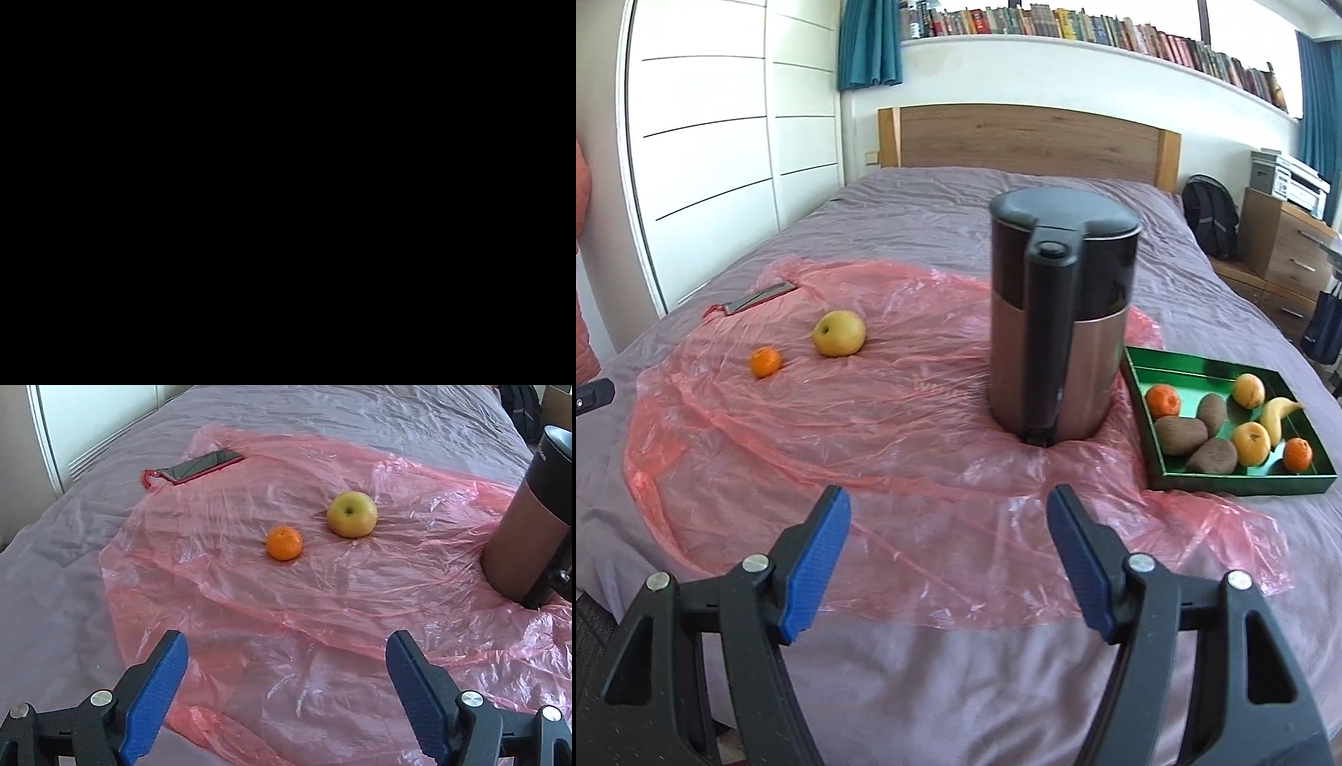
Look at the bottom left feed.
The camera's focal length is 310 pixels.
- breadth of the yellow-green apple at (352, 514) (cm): 7.3
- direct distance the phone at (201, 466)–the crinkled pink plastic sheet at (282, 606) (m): 0.368
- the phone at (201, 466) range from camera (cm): 57.7
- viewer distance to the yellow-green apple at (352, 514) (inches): 16.2
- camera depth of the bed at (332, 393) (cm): 106.5
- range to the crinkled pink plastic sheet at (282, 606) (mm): 332
